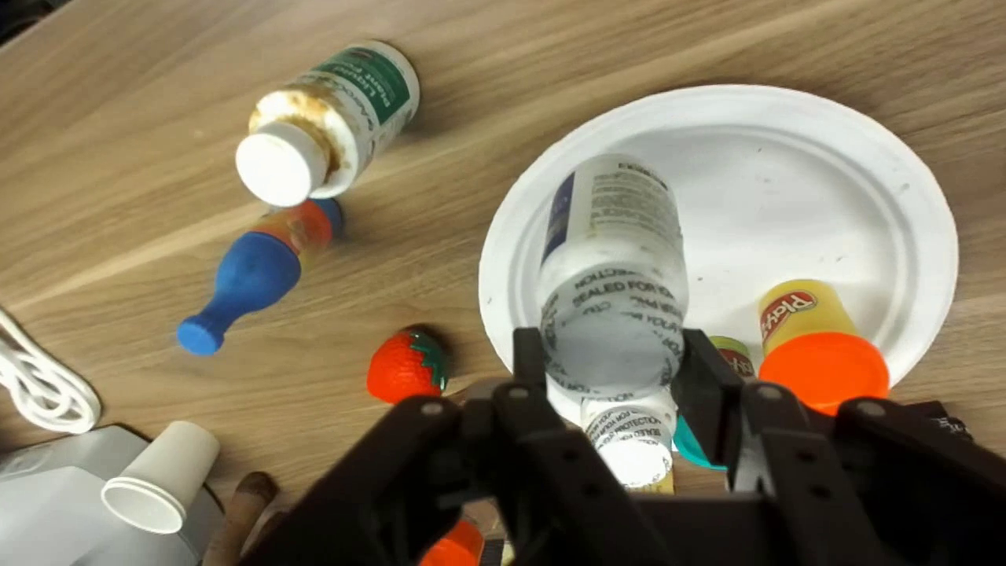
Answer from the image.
Does the white plastic bottle at column 326, row 120 have a width larger than 7 centimeters? Write 1 for yes and 0 for no.
0

The green label is how far from the camera? Reply in plain English.
As far as I can tell, the green label is 22.8 centimeters from the camera.

Which has the lower depth value, the white plastic bottle at column 326, row 120 or the small orange-red plushie? Reply in plain English.
Of the white plastic bottle at column 326, row 120 and the small orange-red plushie, nearest the camera position is the white plastic bottle.

